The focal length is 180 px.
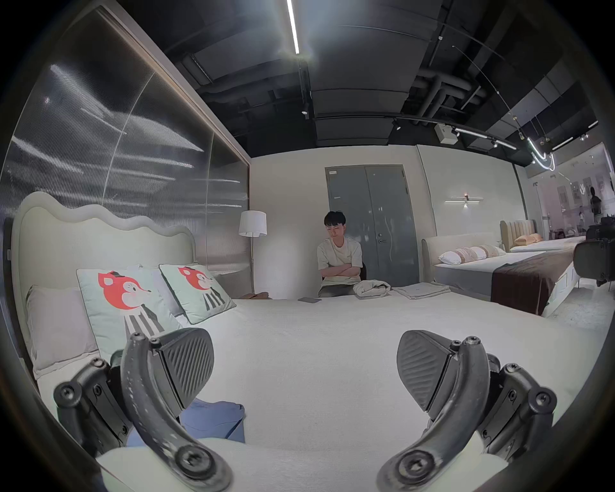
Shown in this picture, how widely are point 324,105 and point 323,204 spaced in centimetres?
153.1

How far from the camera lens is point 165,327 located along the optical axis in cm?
51.4

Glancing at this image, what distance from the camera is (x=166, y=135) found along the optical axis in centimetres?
110.1

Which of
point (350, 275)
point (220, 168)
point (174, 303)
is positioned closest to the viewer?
point (174, 303)

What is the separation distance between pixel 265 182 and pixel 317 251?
6.252ft

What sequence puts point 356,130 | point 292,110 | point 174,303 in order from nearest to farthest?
point 174,303 < point 356,130 < point 292,110

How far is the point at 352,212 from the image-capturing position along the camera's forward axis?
2.856 meters

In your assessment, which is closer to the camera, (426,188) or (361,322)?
(361,322)

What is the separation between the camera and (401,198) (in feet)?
9.173

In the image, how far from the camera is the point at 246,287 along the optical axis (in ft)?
8.368

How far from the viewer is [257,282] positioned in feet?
9.268

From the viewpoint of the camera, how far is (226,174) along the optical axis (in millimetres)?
2294

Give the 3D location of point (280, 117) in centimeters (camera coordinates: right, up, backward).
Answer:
(-55.5, 256.8, -304.0)

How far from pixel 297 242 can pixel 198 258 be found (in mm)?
1574

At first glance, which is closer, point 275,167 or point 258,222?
point 258,222

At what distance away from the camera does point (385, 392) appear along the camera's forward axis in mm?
276

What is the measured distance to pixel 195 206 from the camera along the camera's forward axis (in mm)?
1612

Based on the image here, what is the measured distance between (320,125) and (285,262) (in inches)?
87.62

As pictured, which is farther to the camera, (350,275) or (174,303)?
(350,275)

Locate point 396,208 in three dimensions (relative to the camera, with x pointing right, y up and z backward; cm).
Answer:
(148.9, 62.6, -279.5)

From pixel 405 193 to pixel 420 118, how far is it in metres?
1.328

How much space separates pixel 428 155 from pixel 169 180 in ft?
13.281

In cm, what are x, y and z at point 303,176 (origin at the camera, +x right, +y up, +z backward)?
(-7.9, 118.2, -296.4)
